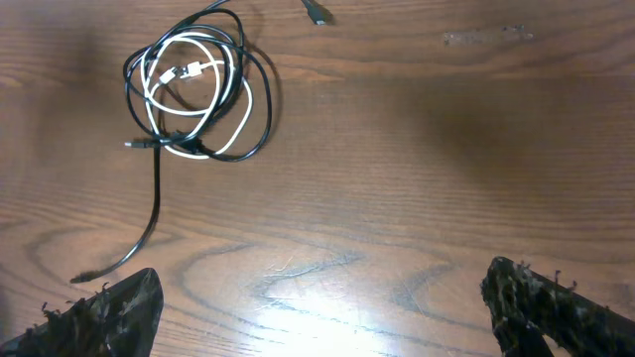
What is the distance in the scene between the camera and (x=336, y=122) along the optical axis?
0.334m

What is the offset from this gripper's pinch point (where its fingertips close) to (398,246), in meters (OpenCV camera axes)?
(0.079, 0.030, 0.207)

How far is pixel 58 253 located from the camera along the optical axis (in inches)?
15.12

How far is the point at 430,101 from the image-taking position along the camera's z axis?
31.7 cm

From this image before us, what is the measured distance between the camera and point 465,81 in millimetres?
313

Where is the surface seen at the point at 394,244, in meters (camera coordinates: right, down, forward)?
(0.075, 0.063, 0.302)

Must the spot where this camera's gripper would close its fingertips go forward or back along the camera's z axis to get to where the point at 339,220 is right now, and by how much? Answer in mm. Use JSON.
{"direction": "forward", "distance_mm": 222}

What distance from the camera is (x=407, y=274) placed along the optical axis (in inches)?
11.65

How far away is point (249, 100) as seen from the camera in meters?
0.356

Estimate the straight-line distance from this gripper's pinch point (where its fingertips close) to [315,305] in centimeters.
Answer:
23.2

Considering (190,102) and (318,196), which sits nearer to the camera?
(318,196)

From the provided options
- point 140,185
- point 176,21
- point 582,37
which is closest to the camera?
point 582,37

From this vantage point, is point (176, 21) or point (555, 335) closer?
point (555, 335)

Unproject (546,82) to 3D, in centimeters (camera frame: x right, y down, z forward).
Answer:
(21.5, -8.8, 29.6)

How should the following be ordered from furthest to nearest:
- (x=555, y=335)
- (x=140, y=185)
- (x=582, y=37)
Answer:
(x=140, y=185), (x=582, y=37), (x=555, y=335)

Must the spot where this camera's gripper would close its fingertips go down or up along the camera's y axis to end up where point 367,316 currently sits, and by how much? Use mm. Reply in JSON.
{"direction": "down", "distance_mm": 95}

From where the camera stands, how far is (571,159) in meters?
0.282

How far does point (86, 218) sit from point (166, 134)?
0.462ft

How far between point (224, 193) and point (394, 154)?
18.3cm

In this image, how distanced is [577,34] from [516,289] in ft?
1.095

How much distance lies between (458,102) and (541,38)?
0.097 m

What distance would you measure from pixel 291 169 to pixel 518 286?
27.0cm

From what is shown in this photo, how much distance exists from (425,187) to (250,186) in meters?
0.177

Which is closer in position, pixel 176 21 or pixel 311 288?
pixel 311 288

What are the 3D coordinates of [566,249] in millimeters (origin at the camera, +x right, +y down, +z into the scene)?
(214, 62, 272)

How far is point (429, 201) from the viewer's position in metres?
0.302

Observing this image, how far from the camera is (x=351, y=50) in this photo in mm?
343
